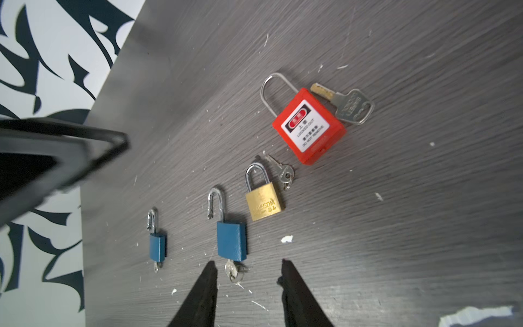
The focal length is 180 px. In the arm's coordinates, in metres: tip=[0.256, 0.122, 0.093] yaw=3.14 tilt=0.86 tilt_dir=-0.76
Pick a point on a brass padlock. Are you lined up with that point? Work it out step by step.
Brass padlock: pixel (264, 208)
Where the gripper would land if it went straight down: (309, 234)
Error right in the picture: about -0.040 m
Error up in the picture: about 0.019 m
Picture right, in the arm's axes = (cos(yaw), sin(yaw)) = (cos(3.14), sin(3.14)) = (-1.000, 0.002)
Picture up, in the arm's axes = (-sin(yaw), cos(yaw)) = (-0.002, -1.000)
Move = error right * picture right + error up * picture up = -0.040 * (-1.000, 0.002) + 0.019 * (-0.002, -1.000) = (0.040, -0.019) m
Target = tip + move = (0.256, 0.122) + (0.040, -0.019) = (0.296, 0.103) m
Length of the move = sqrt(0.040^2 + (-0.019)^2) = 0.044 m
Lined up (within 0.02 m)? 0.044 >= 0.02, so no
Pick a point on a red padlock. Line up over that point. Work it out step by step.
Red padlock: pixel (310, 127)
Where the gripper would land if it went straight down: (309, 234)
Error right in the picture: about 0.011 m
Error up in the picture: about 0.082 m
Picture right, in the arm's axes = (cos(yaw), sin(yaw)) = (cos(3.14), sin(3.14)) = (-1.000, 0.002)
Picture up, in the arm's axes = (-sin(yaw), cos(yaw)) = (-0.002, -1.000)
Move = error right * picture right + error up * picture up = 0.011 * (-1.000, 0.002) + 0.082 * (-0.002, -1.000) = (-0.011, -0.082) m
Target = tip + move = (0.256, 0.122) + (-0.011, -0.082) = (0.245, 0.040) m
Length of the move = sqrt((-0.011)^2 + (-0.082)^2) = 0.083 m
Lined up before the move (within 0.02 m)? 0.083 >= 0.02, so no
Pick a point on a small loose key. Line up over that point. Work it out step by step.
Small loose key: pixel (282, 169)
Where the gripper would land if it went straight down: (309, 234)
Error right in the picture: about -0.024 m
Error up in the picture: about 0.053 m
Picture right, in the arm's axes = (cos(yaw), sin(yaw)) = (cos(3.14), sin(3.14)) = (-1.000, 0.002)
Picture up, in the arm's axes = (-sin(yaw), cos(yaw)) = (-0.002, -1.000)
Move = error right * picture right + error up * picture up = -0.024 * (-1.000, 0.002) + 0.053 * (-0.002, -1.000) = (0.024, -0.053) m
Target = tip + move = (0.256, 0.122) + (0.024, -0.053) = (0.280, 0.069) m
Length of the move = sqrt(0.024^2 + (-0.053)^2) = 0.058 m
Lined up before the move (within 0.02 m)? 0.058 >= 0.02, so no
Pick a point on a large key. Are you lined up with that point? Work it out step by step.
Large key: pixel (348, 106)
Where the gripper would land if it went straight down: (309, 234)
Error right in the picture: about 0.035 m
Error up in the picture: about 0.097 m
Picture right, in the arm's axes = (cos(yaw), sin(yaw)) = (cos(3.14), sin(3.14)) = (-1.000, 0.002)
Picture up, in the arm's axes = (-sin(yaw), cos(yaw)) = (-0.002, -1.000)
Move = error right * picture right + error up * picture up = 0.035 * (-1.000, 0.002) + 0.097 * (-0.002, -1.000) = (-0.035, -0.097) m
Target = tip + move = (0.256, 0.122) + (-0.035, -0.097) = (0.221, 0.025) m
Length of the move = sqrt((-0.035)^2 + (-0.097)^2) = 0.103 m
Lined up (within 0.02 m)? 0.103 >= 0.02, so no
